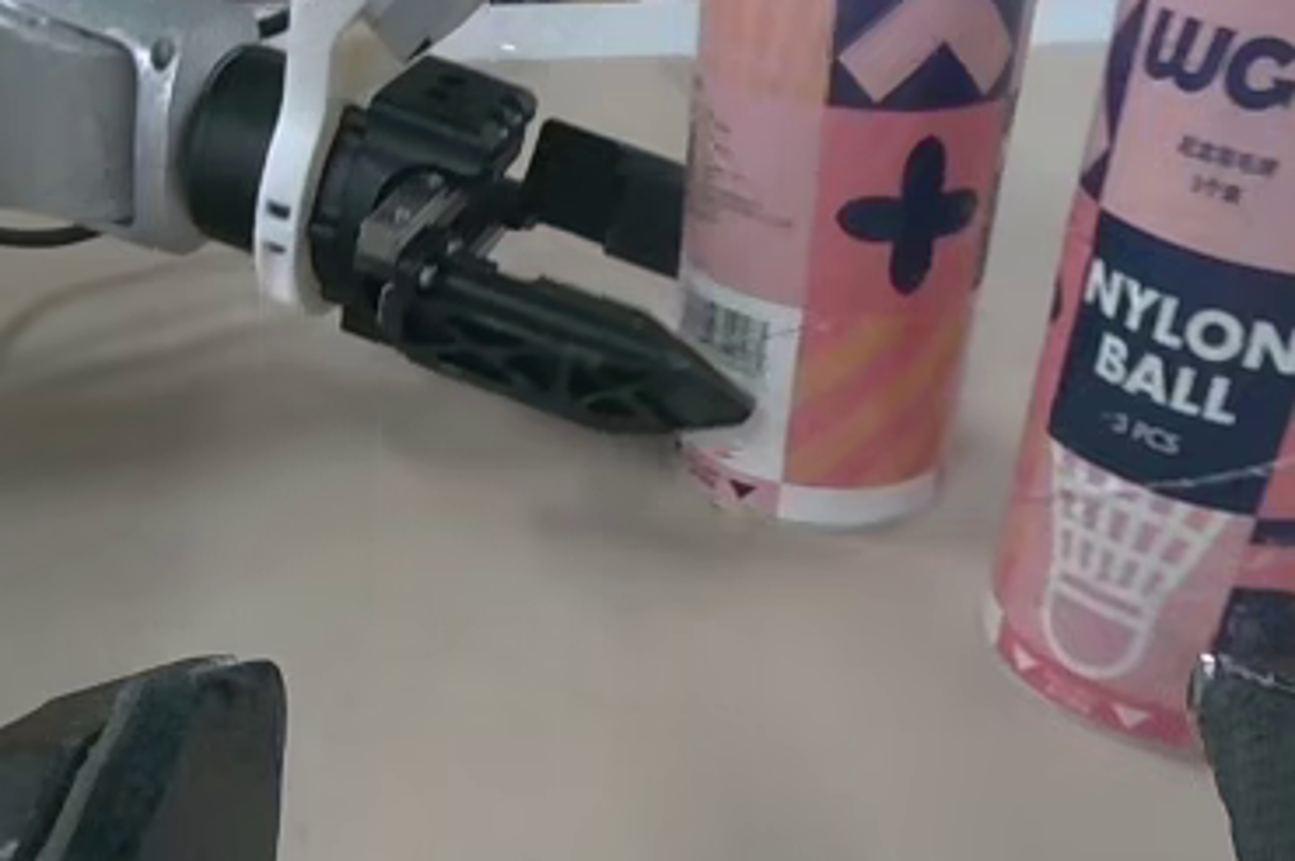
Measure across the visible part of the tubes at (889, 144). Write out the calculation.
True size: about 6.1 cm
Edges: (692, 132), (1003, 152)
Size in pixels = sqrt((1003 - 692)^2 + (152 - 132)^2) = 312 px
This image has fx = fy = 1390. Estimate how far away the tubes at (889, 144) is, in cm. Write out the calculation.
Depth = focal length * true size / size in pixels = 1390 * 6.1 / 312 = 27.2 cm
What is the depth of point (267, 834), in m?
0.10
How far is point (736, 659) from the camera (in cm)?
26.5
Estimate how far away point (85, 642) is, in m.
0.26
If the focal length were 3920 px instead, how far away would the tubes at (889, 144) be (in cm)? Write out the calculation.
Depth = focal length * true size / size in pixels = 3920 * 6.1 / 312 = 76.6 cm
